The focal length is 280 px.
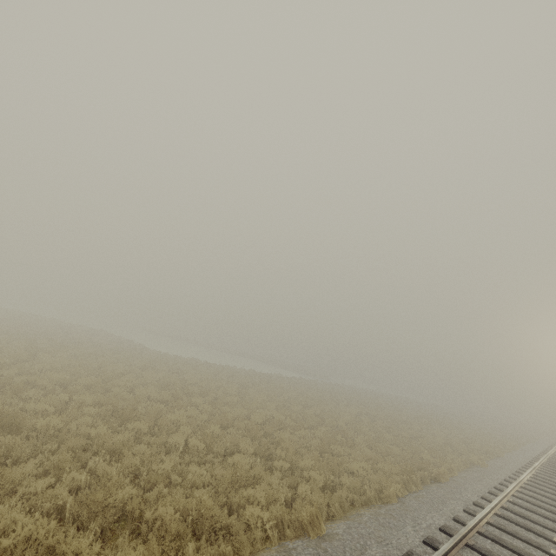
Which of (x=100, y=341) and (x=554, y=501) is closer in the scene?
(x=554, y=501)

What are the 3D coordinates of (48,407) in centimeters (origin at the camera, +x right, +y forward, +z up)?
(-730, 884, -410)

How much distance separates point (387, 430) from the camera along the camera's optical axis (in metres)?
18.4

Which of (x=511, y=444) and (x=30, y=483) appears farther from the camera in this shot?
(x=511, y=444)

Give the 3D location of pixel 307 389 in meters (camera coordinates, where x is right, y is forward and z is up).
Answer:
(3.08, 29.42, -11.81)

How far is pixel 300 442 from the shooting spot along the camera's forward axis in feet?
38.3

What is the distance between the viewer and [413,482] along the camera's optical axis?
10070 mm

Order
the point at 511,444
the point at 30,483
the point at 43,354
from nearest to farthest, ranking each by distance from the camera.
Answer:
the point at 30,483 → the point at 43,354 → the point at 511,444

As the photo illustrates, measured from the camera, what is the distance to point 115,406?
10.6 meters

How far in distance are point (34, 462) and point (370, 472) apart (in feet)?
33.6

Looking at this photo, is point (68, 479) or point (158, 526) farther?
point (68, 479)

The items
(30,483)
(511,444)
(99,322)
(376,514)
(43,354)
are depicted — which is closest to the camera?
(30,483)

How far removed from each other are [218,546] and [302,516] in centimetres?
179

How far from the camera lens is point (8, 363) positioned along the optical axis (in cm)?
1299

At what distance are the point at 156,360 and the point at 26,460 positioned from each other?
58.6ft

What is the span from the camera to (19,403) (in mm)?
9391

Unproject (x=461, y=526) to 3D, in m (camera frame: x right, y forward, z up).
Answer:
(4.81, 7.27, -6.49)

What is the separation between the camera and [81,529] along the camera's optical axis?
479 centimetres

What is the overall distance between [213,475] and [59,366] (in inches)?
490
